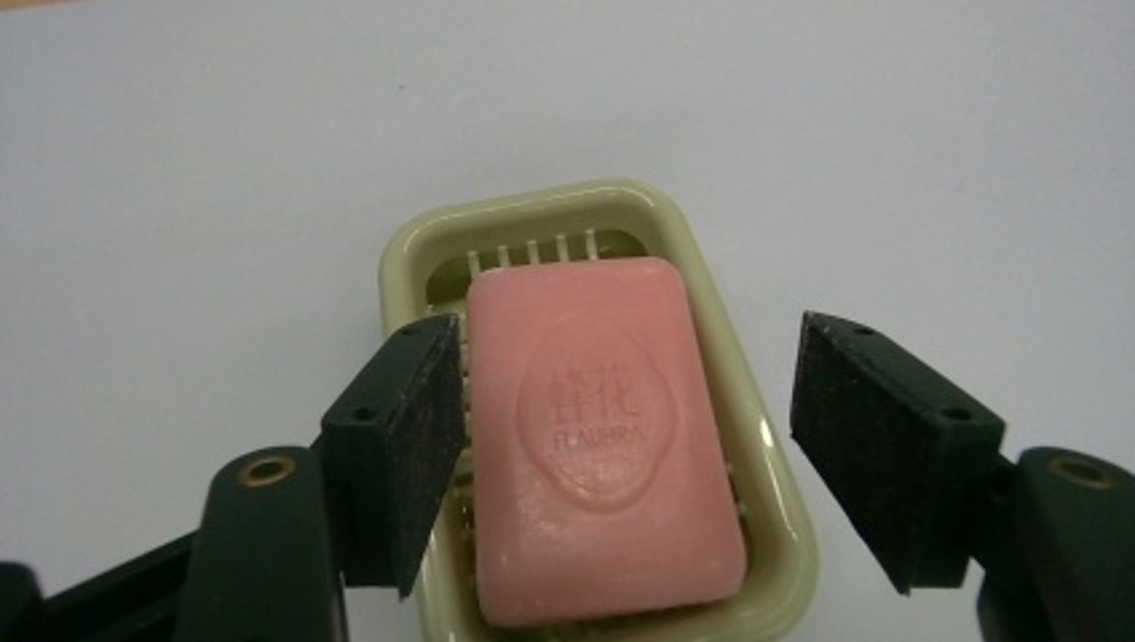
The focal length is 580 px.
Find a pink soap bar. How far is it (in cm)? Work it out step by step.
Pixel: (608, 528)
Edges: (474, 451), (713, 426)
Size in the image = sqrt((713 - 474)**2 + (451 - 426)**2) = 240 px
True size ~ 5.1 cm
Distance = focal length * true size / size in the image = 580 * 5.1 / 240 = 12.3 cm
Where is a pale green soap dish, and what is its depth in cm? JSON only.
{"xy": [603, 220], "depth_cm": 16.9}
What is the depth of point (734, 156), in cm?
21.4
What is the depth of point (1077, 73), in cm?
23.6
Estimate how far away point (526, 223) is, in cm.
16.4
